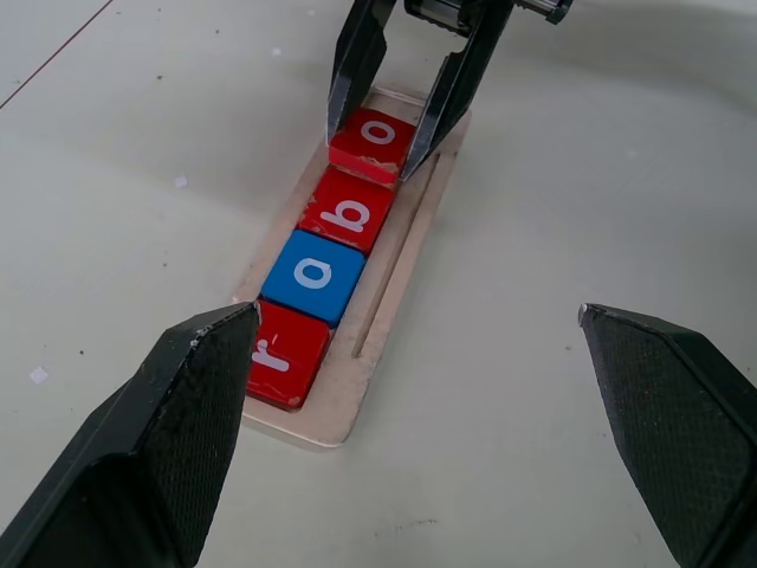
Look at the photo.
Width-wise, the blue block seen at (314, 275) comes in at 31 millimetres.
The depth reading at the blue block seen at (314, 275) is 180 millimetres.
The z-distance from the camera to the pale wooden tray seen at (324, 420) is 161 millimetres.
